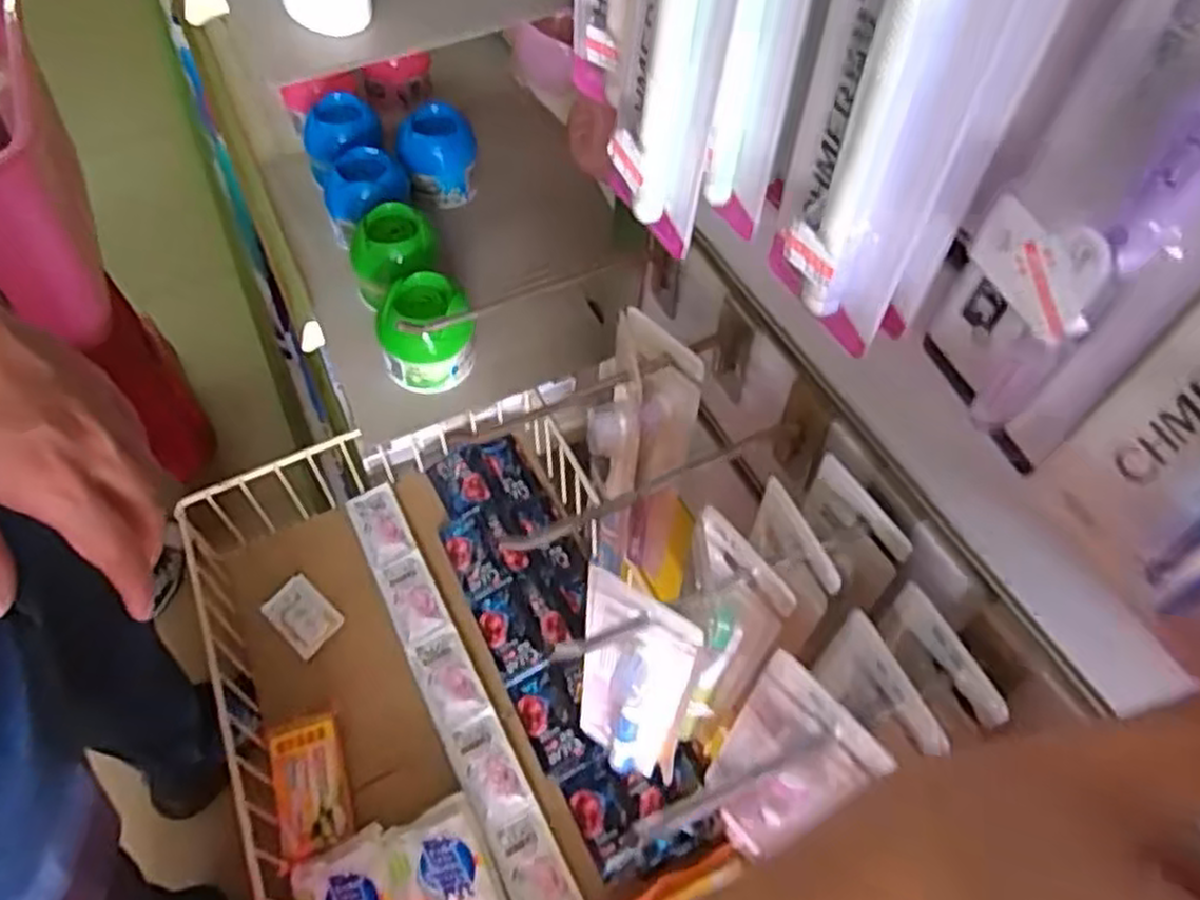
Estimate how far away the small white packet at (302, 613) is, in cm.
74.0
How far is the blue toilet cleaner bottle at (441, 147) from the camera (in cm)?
67.9
